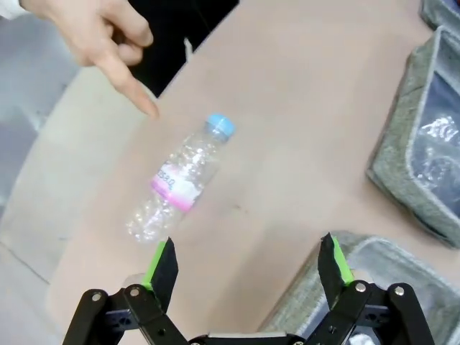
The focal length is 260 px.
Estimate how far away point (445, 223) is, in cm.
23.8
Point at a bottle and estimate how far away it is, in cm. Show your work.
Pixel: (180, 183)
Endpoints: (138, 240), (226, 118)
Size in pixels = √((226 − 138)² + (240 − 118)²) = 150 px
True size ≈ 17.0 cm
Distance from the camera = focal length × true size ÷ size in pixels = 260 × 17.0 ÷ 150 = 29.5 cm
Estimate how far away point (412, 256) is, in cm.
21.1
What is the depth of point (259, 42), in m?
0.346
